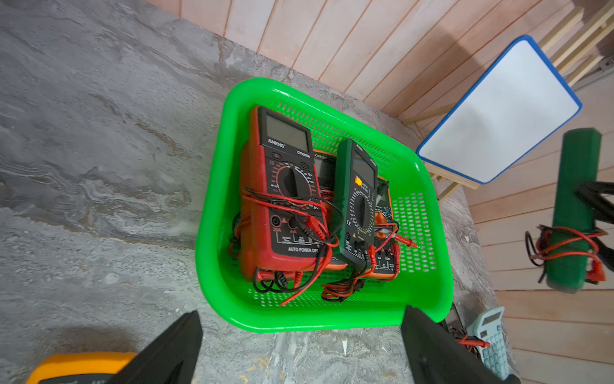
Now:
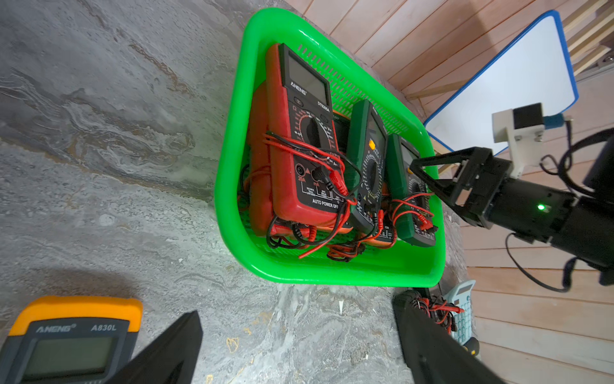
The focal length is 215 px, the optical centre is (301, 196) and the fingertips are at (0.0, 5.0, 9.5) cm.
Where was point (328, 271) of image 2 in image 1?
[313, 316]
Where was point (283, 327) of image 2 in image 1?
[282, 372]
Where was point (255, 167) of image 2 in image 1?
[243, 216]
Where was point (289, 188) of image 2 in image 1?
[264, 239]
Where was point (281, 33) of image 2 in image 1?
[260, 97]
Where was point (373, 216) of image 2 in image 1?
[364, 253]
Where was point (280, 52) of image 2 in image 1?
[258, 114]
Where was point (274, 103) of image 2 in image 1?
[253, 160]
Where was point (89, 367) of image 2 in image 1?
out of view
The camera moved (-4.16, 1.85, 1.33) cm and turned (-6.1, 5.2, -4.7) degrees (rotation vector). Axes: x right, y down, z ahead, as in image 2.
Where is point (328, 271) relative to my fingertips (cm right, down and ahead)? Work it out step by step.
Match in image 1: (313, 316)
Lens distortion: small
Corrected for the turn = (313, 316) rotated by (6.1, -5.2, 4.7) degrees = (285, 287)
Disparity in x = 285 - 328 = -43 px
Pixels from centre = 285 - 301 = -16 px
Depth = (focal length * move right - pixels from centre * move ahead) / disparity = (215 * (-4.16) - (-16) * 1.33) / (-43) = (-894.4 - (-21.28)) / (-43) = -873.12 / (-43) = 20.3 cm
Right of the camera: about 2.6 cm
Down from the camera: about 6.6 cm
From the fingertips = (right, down, depth) - fingertips = (2.6, 6.6, 20.3) - (0.0, 5.0, 9.5) = (2.6, 1.6, 10.8) cm
If I closed now, would that point be between the fingertips? no
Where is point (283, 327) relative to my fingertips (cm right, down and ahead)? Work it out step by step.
Match in image 1: (282, 372)
Lens distortion: small
Corrected for the turn = (282, 372) rotated by (6.1, -5.2, 4.7) degrees = (252, 336)
Disparity in x = 252 - 283 = -31 px
Pixels from centre = 252 - 301 = -49 px
Depth = (focal length * move right - pixels from centre * move ahead) / disparity = (215 * (-4.16) - (-49) * 1.33) / (-31) = (-894.4 - (-65.17)) / (-31) = -829.23 / (-31) = 26.7 cm
Right of the camera: about -2.2 cm
Down from the camera: about 15.2 cm
From the fingertips = (right, down, depth) - fingertips = (-2.2, 15.2, 26.7) - (0.0, 5.0, 9.5) = (-2.2, 10.2, 17.2) cm
If I closed now, would that point be between the fingertips? no
